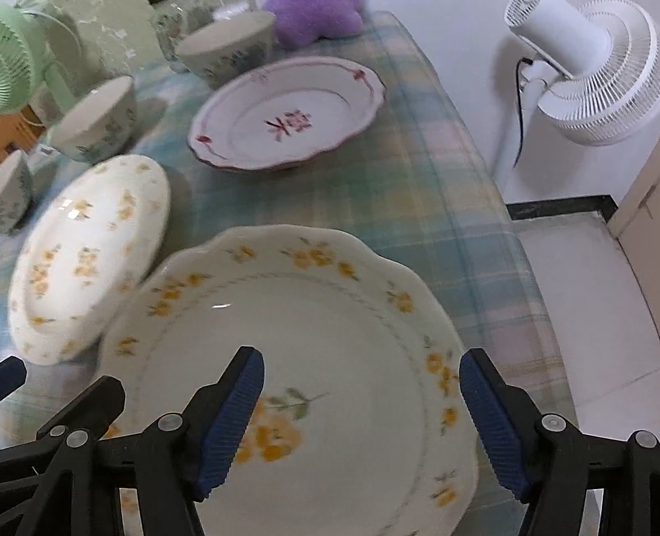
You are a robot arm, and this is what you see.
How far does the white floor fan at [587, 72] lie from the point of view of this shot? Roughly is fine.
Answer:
It's about 34 cm away.
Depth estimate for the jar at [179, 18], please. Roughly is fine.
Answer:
Looks like 35 cm.
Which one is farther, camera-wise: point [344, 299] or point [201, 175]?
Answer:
I'd go with point [201, 175].
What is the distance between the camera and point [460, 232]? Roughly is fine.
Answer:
Its depth is about 21 cm.
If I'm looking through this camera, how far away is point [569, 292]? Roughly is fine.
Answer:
The depth is 88 cm.
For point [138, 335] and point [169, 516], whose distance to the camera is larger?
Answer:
That's point [138, 335].
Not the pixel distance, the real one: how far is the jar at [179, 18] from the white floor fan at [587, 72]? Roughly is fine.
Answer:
Roughly 59 cm in a straight line.
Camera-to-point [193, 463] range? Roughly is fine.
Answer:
It's 7 cm away.
